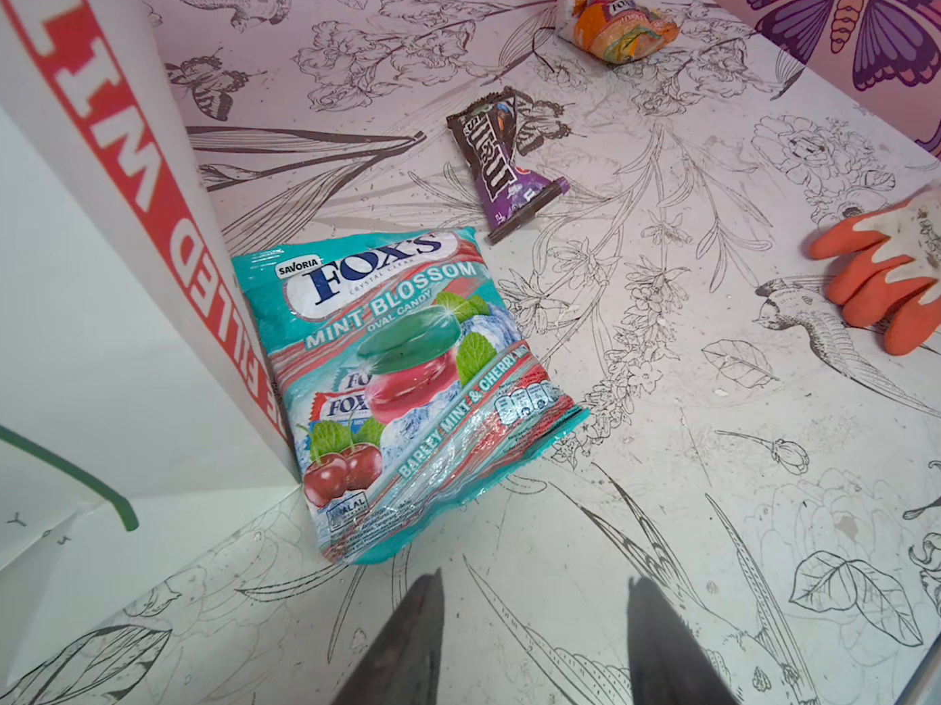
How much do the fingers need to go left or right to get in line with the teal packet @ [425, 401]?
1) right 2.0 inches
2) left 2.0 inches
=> 2) left 2.0 inches
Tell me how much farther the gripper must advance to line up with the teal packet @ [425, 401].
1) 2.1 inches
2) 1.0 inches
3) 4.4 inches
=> 3) 4.4 inches
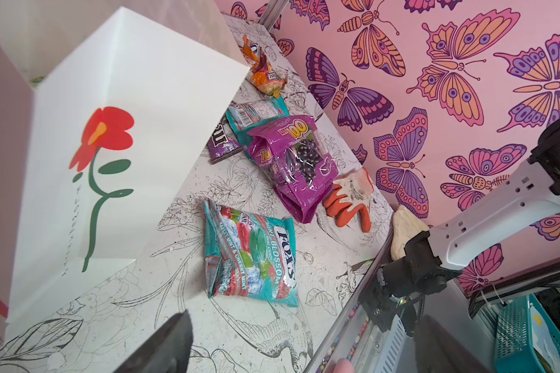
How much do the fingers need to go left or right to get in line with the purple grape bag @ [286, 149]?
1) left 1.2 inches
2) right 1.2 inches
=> 1) left 1.2 inches
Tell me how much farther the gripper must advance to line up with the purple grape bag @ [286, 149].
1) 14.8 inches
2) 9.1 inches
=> 1) 14.8 inches
